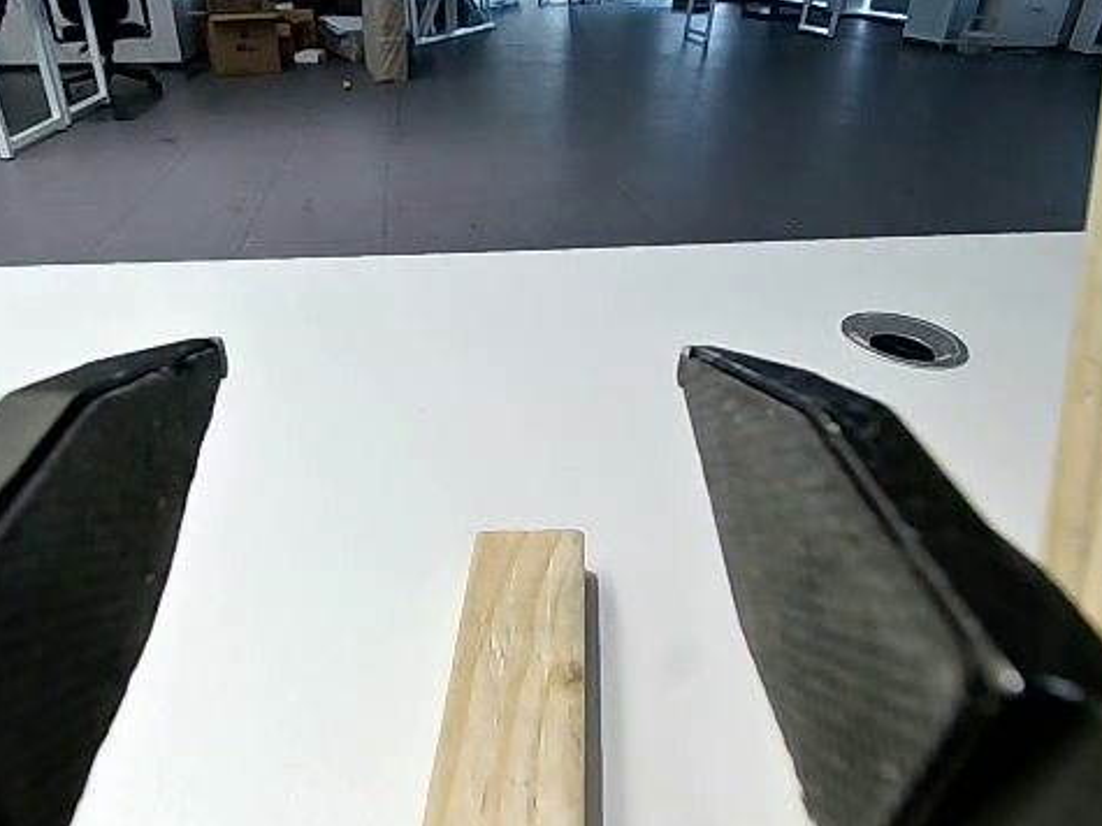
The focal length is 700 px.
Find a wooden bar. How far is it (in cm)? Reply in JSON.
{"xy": [506, 790], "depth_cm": 16.3}
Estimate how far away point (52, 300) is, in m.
0.41
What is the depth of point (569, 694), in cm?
18.3
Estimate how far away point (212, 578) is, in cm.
23.7
